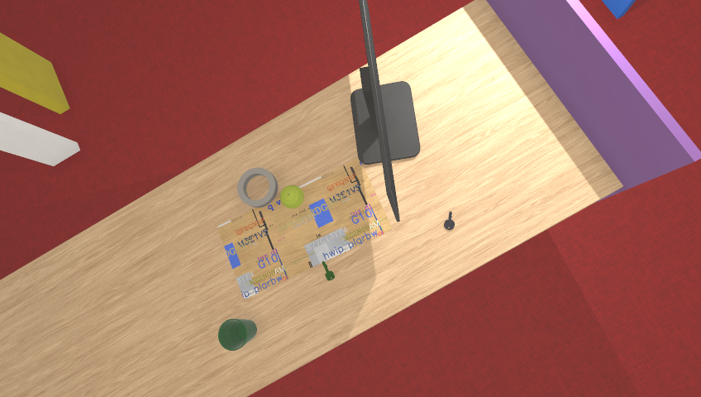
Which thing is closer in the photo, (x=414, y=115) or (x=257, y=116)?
(x=414, y=115)

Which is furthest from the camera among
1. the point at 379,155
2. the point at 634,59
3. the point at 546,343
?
the point at 634,59

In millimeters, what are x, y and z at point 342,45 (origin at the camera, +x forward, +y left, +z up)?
(2087, 38, 746)

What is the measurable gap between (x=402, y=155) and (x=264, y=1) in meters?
1.505

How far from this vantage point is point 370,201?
114.6 centimetres

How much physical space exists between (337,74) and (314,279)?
48.62 inches

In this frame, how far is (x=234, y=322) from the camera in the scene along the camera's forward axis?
109.8 cm

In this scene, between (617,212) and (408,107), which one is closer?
(408,107)

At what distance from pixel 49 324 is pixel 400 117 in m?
1.160

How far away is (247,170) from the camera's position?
3.902ft

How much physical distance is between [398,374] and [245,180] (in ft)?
3.596

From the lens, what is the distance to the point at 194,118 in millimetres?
2139

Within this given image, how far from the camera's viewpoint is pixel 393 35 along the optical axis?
6.744 feet

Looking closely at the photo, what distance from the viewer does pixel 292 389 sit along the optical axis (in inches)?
72.25

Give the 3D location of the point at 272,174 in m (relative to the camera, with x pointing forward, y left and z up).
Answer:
(1.182, 0.216, 0.065)

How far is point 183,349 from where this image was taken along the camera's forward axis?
3.782 ft

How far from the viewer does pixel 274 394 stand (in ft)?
6.046
